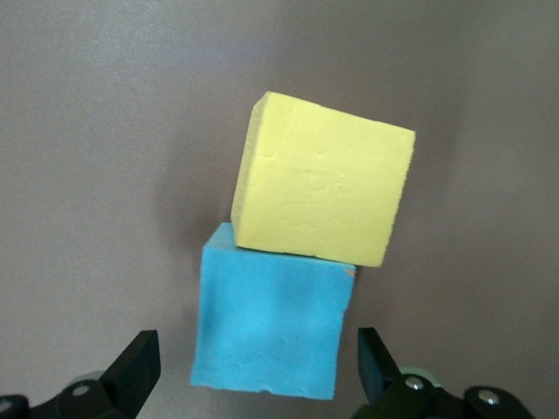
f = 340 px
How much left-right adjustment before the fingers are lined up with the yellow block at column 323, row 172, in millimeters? Right 27 mm
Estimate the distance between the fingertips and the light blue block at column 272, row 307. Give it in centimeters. Roughly 3.7 cm
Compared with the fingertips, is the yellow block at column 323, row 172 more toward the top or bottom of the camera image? Top
